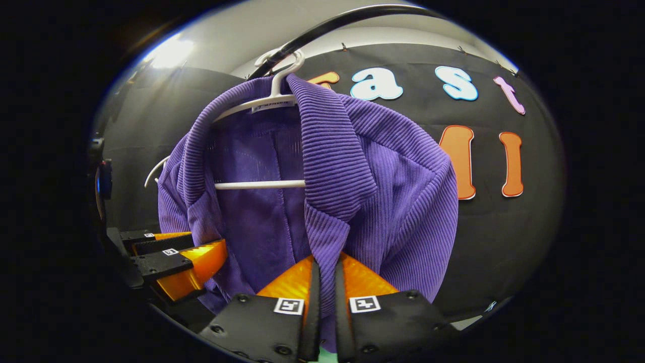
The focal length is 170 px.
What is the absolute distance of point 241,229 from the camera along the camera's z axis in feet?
0.583

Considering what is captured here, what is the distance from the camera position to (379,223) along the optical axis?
0.145m

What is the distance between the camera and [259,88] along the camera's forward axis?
14.5 centimetres

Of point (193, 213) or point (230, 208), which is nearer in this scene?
point (193, 213)

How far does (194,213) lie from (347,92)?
793 mm

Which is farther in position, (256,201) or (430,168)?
(256,201)

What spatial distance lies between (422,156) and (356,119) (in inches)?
3.17

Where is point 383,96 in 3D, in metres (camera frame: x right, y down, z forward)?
(0.263, -0.450, 0.575)

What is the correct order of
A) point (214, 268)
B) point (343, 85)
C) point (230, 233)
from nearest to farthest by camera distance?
point (214, 268), point (230, 233), point (343, 85)

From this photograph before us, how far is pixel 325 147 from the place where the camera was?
0.396 feet

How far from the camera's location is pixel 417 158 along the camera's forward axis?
14.4 centimetres

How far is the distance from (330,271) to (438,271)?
0.150 metres

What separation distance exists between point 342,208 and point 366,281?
0.067 m

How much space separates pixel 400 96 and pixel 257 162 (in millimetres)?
685

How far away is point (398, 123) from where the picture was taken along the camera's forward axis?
0.146 metres

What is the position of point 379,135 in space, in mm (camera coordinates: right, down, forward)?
(56, -57, 149)

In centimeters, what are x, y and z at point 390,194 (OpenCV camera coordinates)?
(6.6, 1.0, 14.8)

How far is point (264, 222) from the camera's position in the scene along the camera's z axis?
183 millimetres

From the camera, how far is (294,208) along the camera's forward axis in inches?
7.06

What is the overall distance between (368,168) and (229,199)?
0.163 metres

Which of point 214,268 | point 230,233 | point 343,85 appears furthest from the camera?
point 343,85

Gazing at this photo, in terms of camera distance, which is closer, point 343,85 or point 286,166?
point 286,166

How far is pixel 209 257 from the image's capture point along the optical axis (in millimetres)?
120
